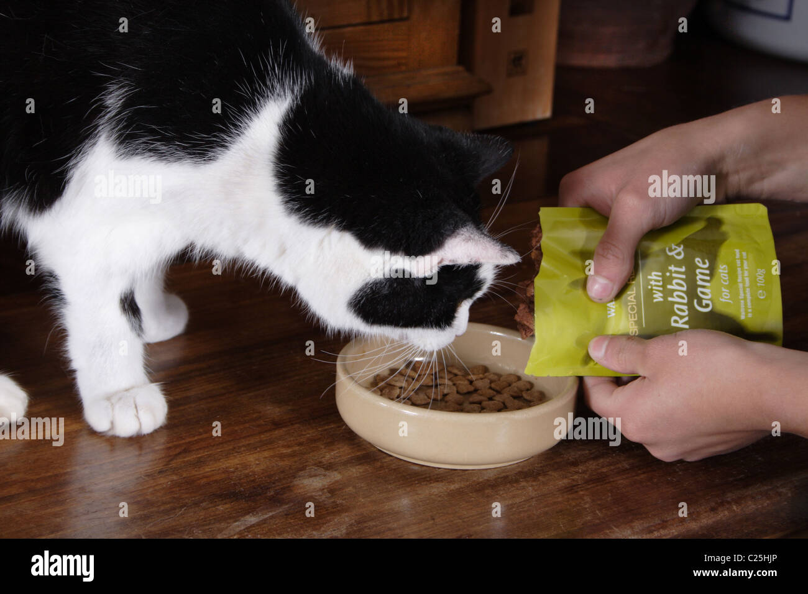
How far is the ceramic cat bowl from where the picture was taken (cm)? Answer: 67.3 centimetres or so.
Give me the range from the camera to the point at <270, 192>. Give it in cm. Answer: I'd estimate 70.3 centimetres.
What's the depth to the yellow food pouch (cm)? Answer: 69.9 centimetres from the camera.
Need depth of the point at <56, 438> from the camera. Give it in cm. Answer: I'd estimate 73.4 centimetres.
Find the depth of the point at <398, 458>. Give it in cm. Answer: Somewhere near 71.9 centimetres.
